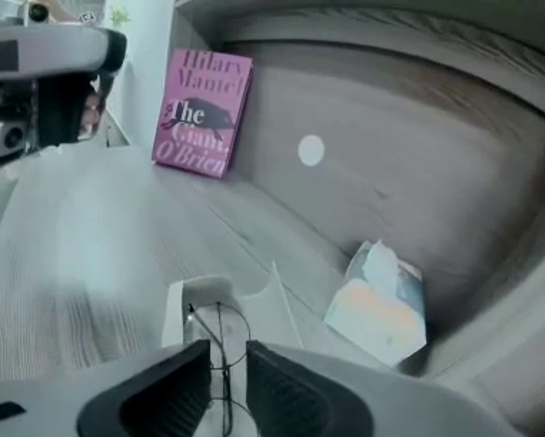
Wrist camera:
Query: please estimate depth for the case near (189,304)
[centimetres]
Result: 18.0 centimetres from the camera.
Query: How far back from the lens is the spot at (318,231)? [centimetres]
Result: Its depth is about 37.1 centimetres.
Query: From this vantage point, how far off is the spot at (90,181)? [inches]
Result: It's roughly 12.0 inches from the lens.
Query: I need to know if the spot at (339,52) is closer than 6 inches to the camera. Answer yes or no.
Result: no
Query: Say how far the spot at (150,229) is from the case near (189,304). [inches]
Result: Straight line: 5.1 inches.
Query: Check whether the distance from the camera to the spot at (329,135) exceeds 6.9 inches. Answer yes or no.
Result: yes
